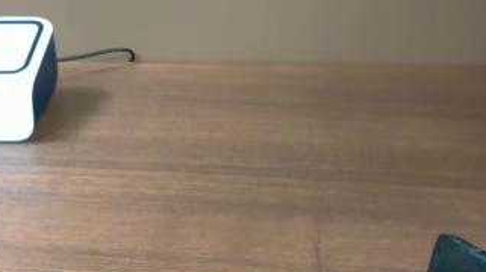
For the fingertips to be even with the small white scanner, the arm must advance 35.7 cm.
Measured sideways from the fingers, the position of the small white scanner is 18.4 cm to the left.
